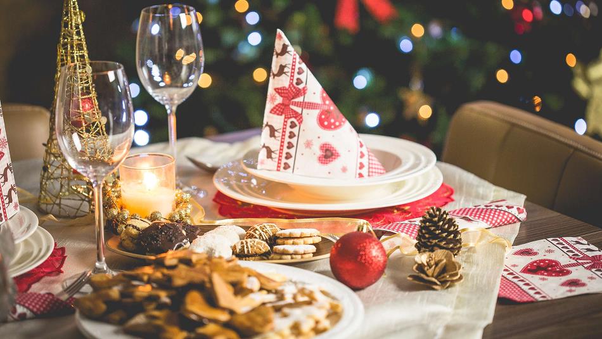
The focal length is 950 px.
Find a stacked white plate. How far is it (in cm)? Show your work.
Position in the image: (335, 191)
Edges: (221, 191), (440, 174)
Size in pixels = √((440 - 221)² + (191 - 174)²) = 220 px
Physical size ≈ 26.6 cm
Depth = focal length × physical size / size in pixels = 950 × 26.6 / 220 = 114.9 cm
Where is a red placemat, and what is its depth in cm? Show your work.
Position in the image: (371, 215)
Edges: (218, 210), (452, 200)
Size in pixels = √((452 - 218)² + (210 - 200)²) = 234 px
Physical size ≈ 28.2 cm
Depth = focal length × physical size / size in pixels = 950 × 28.2 / 234 = 114.5 cm
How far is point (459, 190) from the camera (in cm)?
123.3
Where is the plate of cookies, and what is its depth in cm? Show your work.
Position in the image: (220, 241)
Edges: (108, 239), (331, 245)
Size in pixels = √((331 - 108)² + (245 - 239)²) = 223 px
Physical size ≈ 23.1 cm
Depth = focal length × physical size / size in pixels = 950 × 23.1 / 223 = 98.4 cm
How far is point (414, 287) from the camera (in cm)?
95.1
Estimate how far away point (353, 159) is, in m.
1.14
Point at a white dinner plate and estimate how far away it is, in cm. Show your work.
Position in the image: (303, 201)
Edges: (215, 186), (436, 190)
Size in pixels = √((436 - 215)² + (190 - 186)²) = 221 px
Physical size ≈ 26.9 cm
Depth = focal length × physical size / size in pixels = 950 × 26.9 / 221 = 115.6 cm
